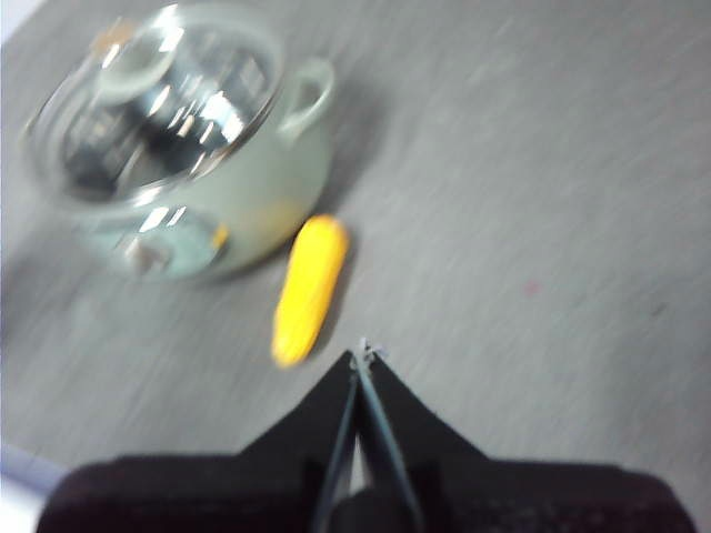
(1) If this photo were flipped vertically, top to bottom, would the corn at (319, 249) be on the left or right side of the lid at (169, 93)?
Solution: right
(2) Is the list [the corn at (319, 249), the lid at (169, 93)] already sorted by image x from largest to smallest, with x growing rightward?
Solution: yes
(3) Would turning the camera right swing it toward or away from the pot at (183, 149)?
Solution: away from
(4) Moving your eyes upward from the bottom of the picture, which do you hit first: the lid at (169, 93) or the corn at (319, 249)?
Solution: the corn
